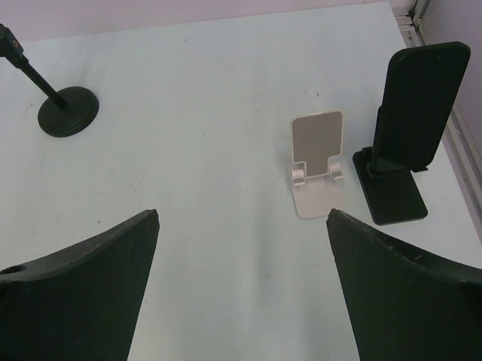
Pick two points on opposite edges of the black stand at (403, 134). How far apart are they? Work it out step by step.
Real size ≈ 21.8 cm
Opposite edges: (379, 224), (428, 46)
Size in pixels = √((428 - 379)² + (224 - 46)²) = 185 px
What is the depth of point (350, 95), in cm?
49.6
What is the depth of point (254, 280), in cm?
37.9
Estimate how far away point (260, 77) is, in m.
0.538
